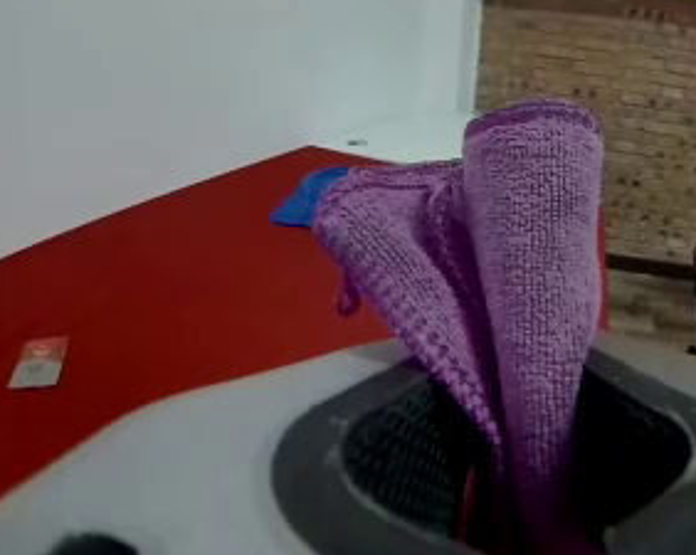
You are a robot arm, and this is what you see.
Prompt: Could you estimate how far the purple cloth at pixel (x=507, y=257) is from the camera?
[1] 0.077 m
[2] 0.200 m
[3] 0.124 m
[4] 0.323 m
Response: 1

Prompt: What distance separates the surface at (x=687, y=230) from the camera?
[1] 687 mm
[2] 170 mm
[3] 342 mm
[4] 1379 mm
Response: 4

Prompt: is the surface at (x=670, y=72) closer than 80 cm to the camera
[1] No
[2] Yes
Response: 1

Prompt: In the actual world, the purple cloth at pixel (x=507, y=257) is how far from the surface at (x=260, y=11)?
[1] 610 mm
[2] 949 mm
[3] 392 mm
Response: 2

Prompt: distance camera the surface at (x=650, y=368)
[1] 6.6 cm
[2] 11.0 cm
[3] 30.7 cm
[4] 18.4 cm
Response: 1

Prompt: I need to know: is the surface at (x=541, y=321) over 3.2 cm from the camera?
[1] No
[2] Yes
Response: 2

